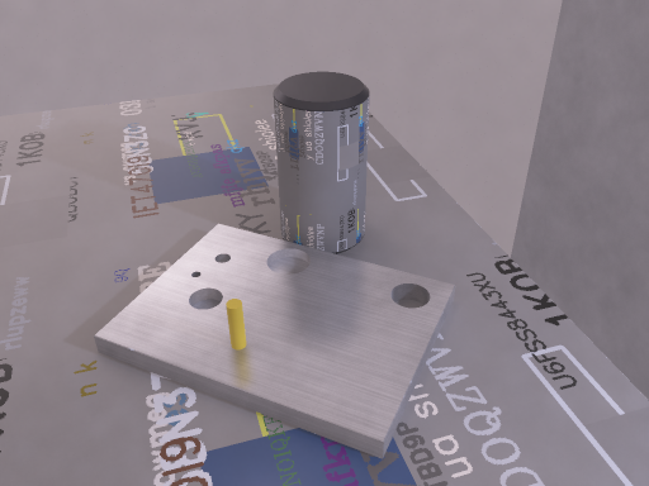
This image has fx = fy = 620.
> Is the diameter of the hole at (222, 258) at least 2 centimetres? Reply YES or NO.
NO
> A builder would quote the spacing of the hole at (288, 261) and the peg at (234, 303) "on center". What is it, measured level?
Approx. 9 centimetres
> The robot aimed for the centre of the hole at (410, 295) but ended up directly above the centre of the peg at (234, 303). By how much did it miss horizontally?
Approx. 12 centimetres
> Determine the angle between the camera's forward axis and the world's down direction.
Approx. 55 degrees
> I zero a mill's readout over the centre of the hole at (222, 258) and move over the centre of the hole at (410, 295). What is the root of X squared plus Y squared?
Approx. 14 centimetres
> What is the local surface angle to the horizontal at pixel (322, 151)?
Approx. 90 degrees
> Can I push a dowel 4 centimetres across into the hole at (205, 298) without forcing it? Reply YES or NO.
NO
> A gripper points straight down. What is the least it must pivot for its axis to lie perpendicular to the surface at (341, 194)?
Approx. 90 degrees
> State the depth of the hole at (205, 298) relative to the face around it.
Approx. 1 centimetre
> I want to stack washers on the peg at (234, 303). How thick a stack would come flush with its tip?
Approx. 3 centimetres
